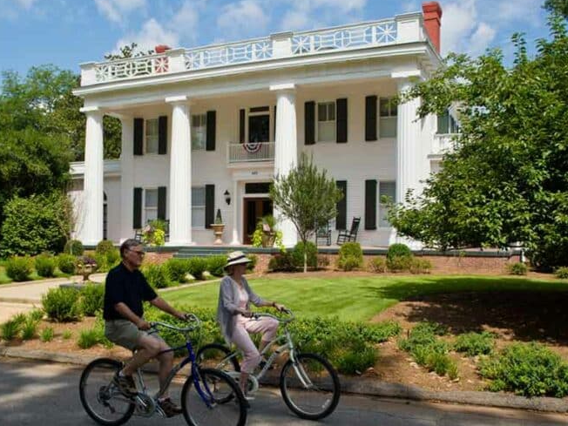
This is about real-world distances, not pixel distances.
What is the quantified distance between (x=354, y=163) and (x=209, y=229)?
6.94 meters

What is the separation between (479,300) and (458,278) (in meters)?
5.18

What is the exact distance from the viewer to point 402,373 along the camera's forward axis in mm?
8485

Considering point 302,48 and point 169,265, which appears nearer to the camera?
point 169,265

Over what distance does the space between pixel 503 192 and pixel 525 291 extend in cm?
561

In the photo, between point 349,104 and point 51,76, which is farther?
point 51,76

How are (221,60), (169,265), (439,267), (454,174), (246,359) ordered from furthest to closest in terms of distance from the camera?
1. (221,60)
2. (439,267)
3. (169,265)
4. (454,174)
5. (246,359)

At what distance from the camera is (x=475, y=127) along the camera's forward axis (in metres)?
12.4

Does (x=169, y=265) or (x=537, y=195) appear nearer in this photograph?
(x=537, y=195)

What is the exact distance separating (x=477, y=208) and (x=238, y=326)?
4.95 m

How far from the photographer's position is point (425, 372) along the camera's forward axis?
8560mm

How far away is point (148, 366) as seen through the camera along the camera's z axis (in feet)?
29.7

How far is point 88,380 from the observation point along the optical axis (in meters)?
6.09

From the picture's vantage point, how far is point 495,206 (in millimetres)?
10000

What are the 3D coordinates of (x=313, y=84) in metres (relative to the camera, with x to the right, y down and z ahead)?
(1.07, -4.82, 25.26)

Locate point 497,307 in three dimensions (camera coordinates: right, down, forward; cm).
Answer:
(395, 177, 1288)

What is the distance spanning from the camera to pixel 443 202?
11.3 meters

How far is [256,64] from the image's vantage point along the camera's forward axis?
84.6ft

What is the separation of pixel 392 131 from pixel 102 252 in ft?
41.2

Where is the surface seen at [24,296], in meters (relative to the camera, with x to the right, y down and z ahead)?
(-6.31, 2.04, 15.79)

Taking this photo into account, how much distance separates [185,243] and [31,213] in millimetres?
7433

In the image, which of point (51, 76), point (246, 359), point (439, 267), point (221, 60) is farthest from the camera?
point (51, 76)

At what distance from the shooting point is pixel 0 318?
1280 cm
